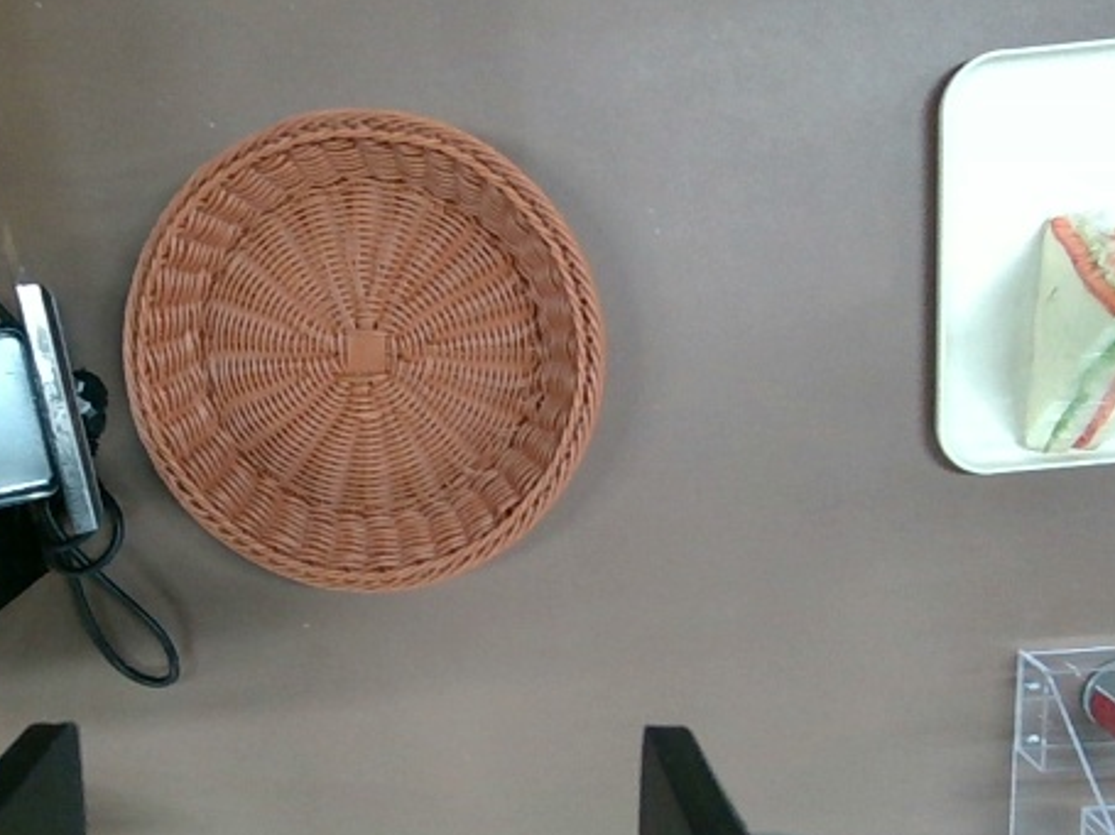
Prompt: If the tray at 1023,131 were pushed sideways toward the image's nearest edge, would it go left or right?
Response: right

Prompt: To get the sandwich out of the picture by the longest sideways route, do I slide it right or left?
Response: left

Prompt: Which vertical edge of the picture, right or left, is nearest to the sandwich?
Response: right

